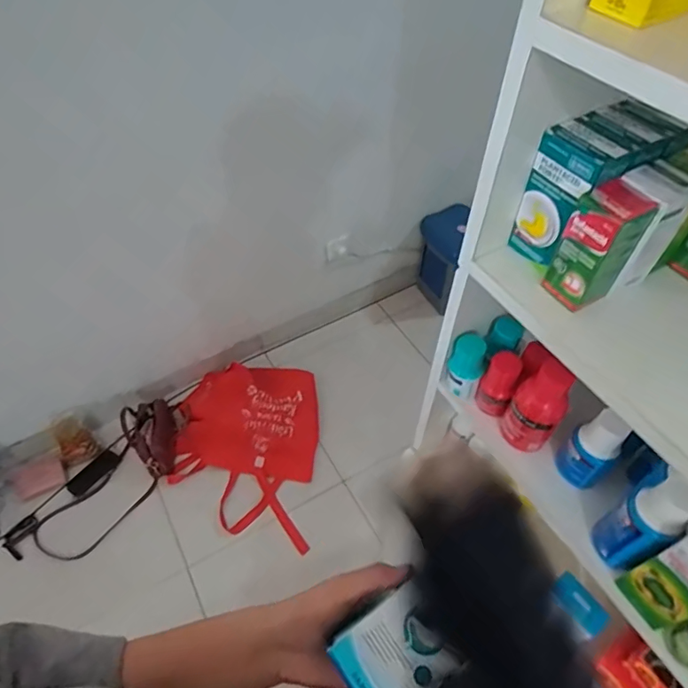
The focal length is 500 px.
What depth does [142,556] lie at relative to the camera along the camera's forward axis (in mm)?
1392

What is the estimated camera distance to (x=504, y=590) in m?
0.320

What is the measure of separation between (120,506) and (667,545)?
1409mm

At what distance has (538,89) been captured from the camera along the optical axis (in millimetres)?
383

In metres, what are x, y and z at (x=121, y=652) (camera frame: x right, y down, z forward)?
(-0.161, 0.222, 0.359)

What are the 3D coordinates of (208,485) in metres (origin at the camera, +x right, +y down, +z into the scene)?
(-0.405, 0.423, 1.492)

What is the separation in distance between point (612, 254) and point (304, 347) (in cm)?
151.3

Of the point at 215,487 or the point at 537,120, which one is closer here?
the point at 537,120

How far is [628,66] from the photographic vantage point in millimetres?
301

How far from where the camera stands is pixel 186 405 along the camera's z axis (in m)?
1.547

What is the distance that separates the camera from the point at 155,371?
1.612 meters

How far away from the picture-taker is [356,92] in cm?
115.6

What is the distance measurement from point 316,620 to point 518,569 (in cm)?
14.1

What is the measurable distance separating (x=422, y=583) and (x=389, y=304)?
163.8 centimetres

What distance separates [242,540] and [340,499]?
0.298 m

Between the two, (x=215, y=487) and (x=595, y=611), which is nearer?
(x=595, y=611)

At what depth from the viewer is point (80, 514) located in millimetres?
1444

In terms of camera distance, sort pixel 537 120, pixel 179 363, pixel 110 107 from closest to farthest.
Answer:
pixel 537 120 < pixel 110 107 < pixel 179 363

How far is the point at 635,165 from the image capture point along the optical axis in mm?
412

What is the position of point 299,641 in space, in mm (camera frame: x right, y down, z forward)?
(-31, 205, 343)

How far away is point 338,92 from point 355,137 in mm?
183

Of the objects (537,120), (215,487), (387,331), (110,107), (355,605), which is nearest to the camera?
(355,605)

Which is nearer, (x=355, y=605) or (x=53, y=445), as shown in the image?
(x=355, y=605)
